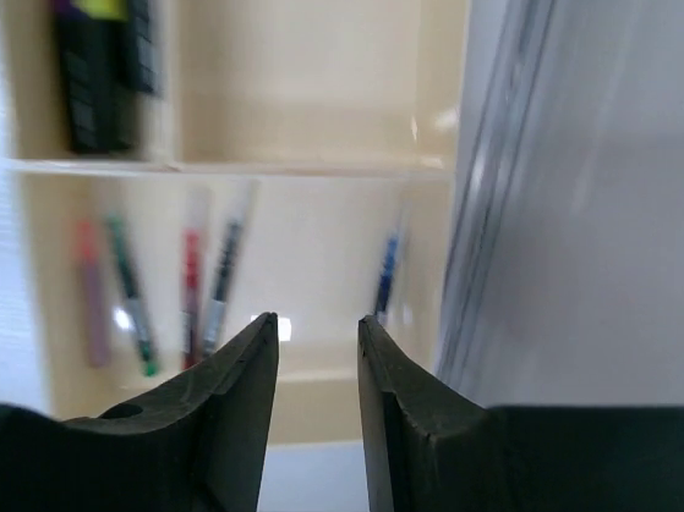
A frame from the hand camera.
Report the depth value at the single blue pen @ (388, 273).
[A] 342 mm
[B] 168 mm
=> [A]
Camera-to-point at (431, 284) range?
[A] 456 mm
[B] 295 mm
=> [B]
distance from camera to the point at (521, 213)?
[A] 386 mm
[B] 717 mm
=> [A]
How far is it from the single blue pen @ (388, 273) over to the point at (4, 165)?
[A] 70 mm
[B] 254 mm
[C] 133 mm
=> [B]
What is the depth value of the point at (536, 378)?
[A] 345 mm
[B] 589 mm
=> [A]
